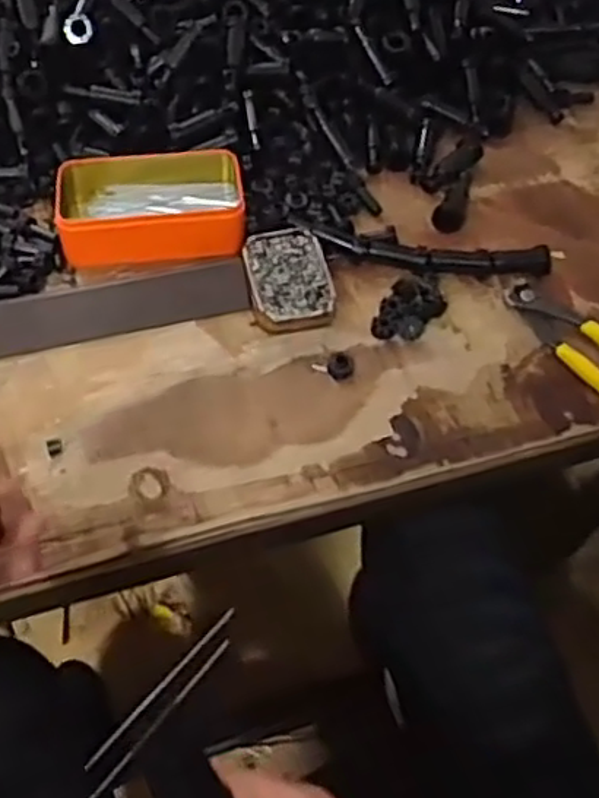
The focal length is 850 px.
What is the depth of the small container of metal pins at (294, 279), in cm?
66.0
